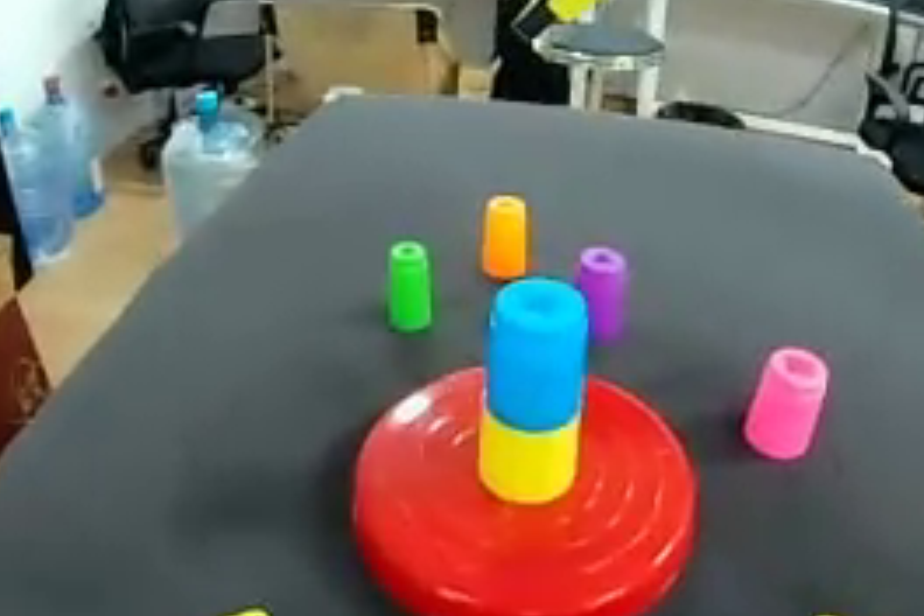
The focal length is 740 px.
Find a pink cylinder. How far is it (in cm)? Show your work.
Position in the image: (789, 397)
Endpoints: (769, 457), (805, 351)
Apparent size = √((805 - 769)² + (457 - 351)²) = 112 px
Physical size ≈ 6.4 cm
Depth = focal length × physical size / apparent size = 740 × 6.4 / 112 = 42.3 cm
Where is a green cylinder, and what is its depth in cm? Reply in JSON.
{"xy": [407, 260], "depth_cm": 46.2}
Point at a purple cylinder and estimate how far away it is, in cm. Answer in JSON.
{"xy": [603, 274], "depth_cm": 46.5}
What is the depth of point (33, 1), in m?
2.043
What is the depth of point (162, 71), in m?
2.342
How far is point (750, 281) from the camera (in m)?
0.578
